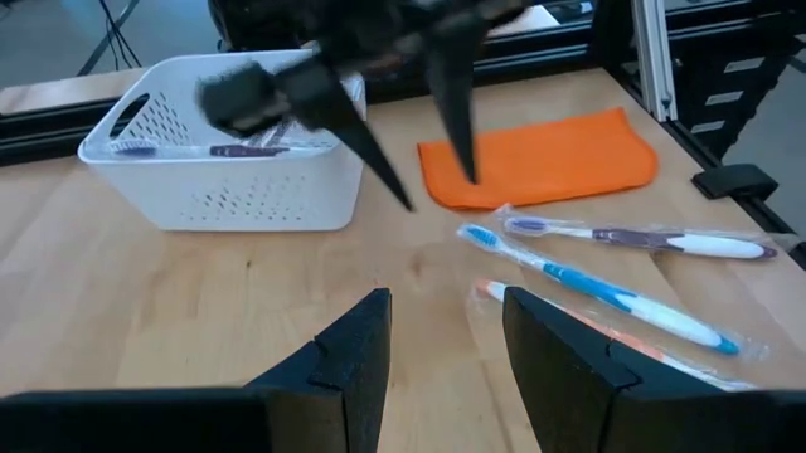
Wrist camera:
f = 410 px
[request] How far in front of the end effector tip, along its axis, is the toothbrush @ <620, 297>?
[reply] Around 13.6cm to go.
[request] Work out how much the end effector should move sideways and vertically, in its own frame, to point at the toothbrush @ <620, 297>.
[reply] It's 12.8cm right and 7.5cm down.
